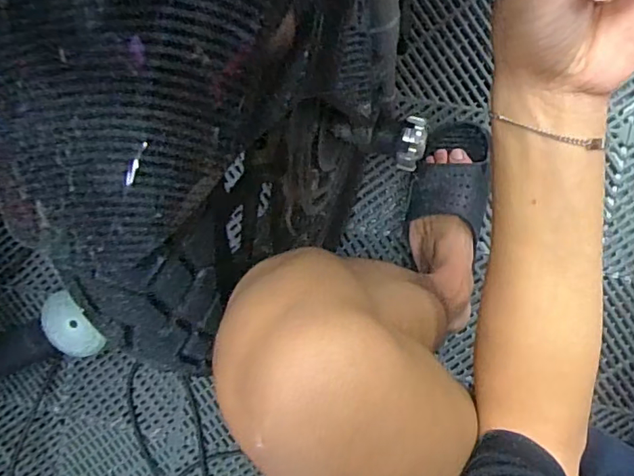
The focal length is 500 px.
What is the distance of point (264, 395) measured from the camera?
0.23m

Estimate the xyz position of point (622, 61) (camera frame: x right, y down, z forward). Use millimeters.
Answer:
(137, -79, 211)

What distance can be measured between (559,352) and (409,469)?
120 millimetres

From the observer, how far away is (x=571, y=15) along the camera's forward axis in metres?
0.19

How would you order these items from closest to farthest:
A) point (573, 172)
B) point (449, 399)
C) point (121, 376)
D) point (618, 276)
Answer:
point (573, 172) < point (449, 399) < point (618, 276) < point (121, 376)

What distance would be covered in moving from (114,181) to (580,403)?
1.017 ft

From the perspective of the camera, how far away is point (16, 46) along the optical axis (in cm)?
24.8

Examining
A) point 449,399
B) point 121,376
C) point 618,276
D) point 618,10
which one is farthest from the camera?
point 121,376

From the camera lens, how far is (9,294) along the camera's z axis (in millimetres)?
906

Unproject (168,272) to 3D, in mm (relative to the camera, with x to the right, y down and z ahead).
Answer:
(-85, 22, 312)

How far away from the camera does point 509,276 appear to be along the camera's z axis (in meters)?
0.29

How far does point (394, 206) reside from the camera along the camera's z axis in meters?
0.75

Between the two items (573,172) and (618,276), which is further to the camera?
(618,276)

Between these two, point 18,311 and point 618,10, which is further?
point 18,311

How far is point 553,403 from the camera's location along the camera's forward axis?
29.6 cm

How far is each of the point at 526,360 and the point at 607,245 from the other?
1.599ft

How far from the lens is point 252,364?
236 mm

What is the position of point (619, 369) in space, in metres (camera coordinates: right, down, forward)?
(0.453, 0.197, 0.675)

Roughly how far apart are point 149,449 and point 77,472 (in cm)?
13.2

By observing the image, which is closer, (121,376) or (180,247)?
(180,247)

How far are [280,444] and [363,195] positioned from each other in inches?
21.97

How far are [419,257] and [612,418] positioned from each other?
381 millimetres

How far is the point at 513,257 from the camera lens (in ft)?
0.92
